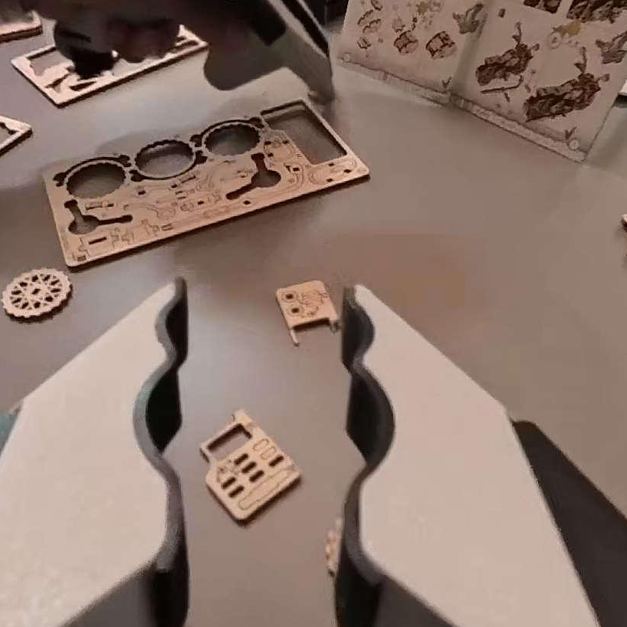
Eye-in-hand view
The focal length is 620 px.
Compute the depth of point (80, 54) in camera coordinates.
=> 13.9 inches
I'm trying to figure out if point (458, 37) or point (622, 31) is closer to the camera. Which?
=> point (622, 31)
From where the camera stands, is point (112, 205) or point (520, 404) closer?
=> point (520, 404)
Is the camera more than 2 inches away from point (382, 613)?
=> yes
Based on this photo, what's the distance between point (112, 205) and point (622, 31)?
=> 10.5 inches
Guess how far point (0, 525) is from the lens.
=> 2.8 inches
